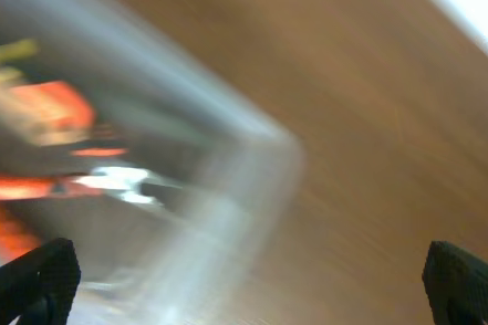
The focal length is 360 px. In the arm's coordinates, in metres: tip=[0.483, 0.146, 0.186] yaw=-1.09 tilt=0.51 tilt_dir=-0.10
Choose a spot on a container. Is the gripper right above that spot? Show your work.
Container: at (163, 266)
Going straight down, the gripper lands at: (178, 168)
Gap right in the picture ≈ -0.011 m
Gap up in the picture ≈ -0.078 m
Picture right, in the arm's axes = (cos(yaw), sin(yaw)) = (cos(-1.09), sin(-1.09)) = (0.462, -0.887)
Picture up, in the arm's axes = (-sin(yaw), cos(yaw)) = (0.887, 0.462)
Move = gap right × picture right + gap up × picture up = -0.011 × (0.462, -0.887) + (-0.078) × (0.887, 0.462) = (-0.074, -0.026) m
New position = tip + move = (0.483, 0.146) + (-0.074, -0.026) = (0.409, 0.120) m
Distance to move = √((-0.074)² + (-0.026)²) = 0.078 m
Lined up (within 0.02 m)? 0.078 ≥ 0.02, so no
